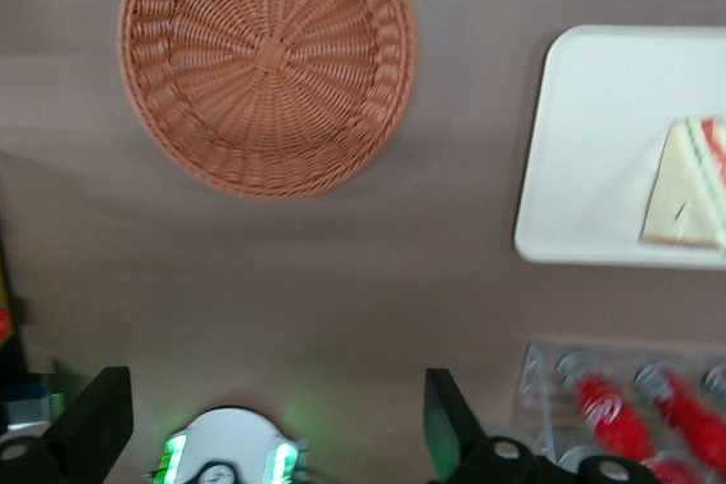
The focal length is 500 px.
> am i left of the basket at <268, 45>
no
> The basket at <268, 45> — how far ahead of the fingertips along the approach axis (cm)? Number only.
39.2
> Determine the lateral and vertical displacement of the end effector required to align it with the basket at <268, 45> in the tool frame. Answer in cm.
left 3.8, then up 16.9
